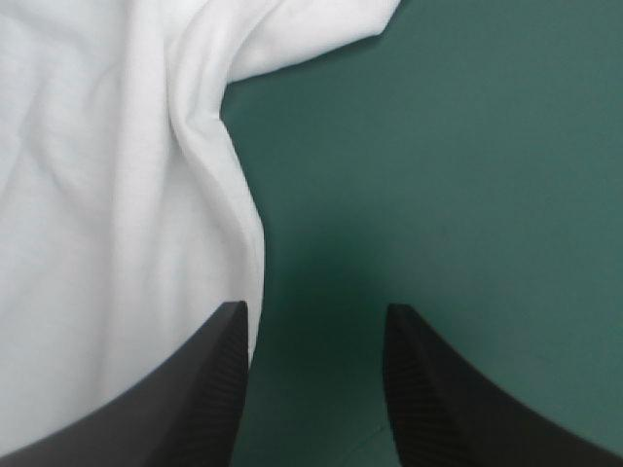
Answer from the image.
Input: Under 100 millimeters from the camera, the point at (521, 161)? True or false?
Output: False.
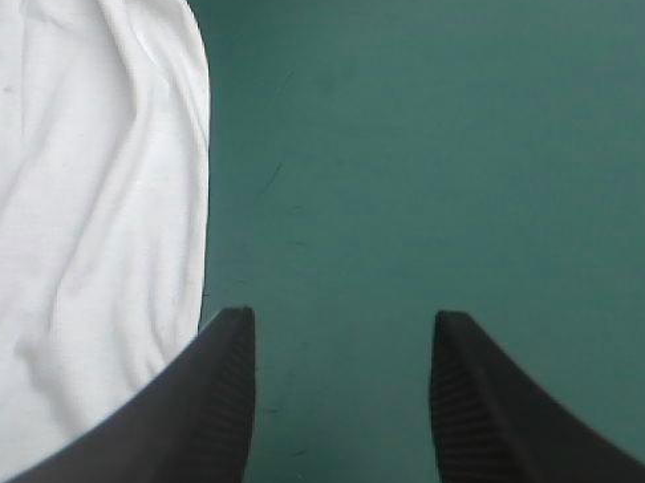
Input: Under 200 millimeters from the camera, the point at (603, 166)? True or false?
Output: False.
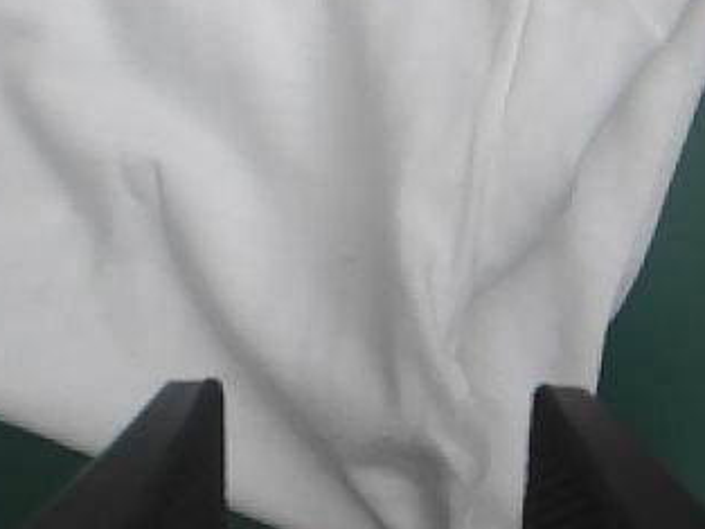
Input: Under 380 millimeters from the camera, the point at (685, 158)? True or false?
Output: True.
